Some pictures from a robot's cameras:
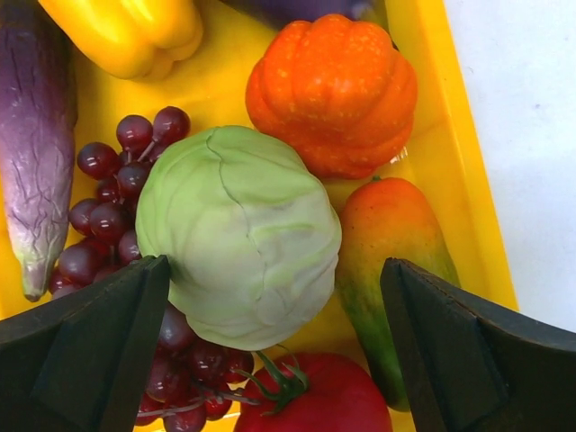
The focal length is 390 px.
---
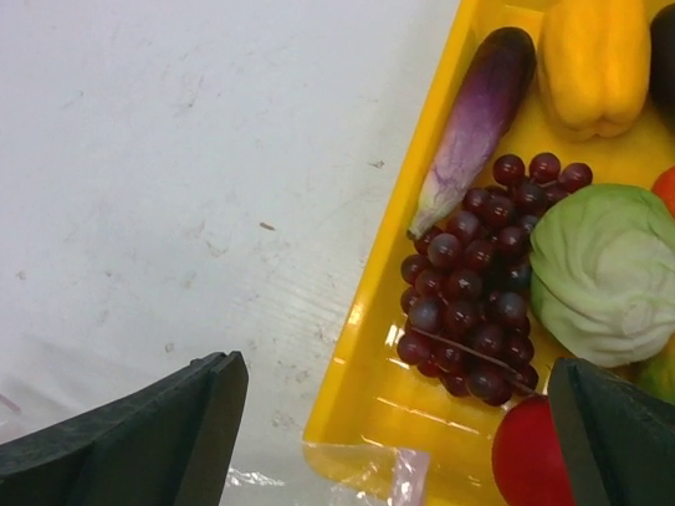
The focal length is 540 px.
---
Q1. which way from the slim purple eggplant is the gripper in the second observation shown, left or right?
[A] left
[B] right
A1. [A] left

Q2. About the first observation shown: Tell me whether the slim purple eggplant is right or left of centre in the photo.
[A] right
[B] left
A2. [B] left

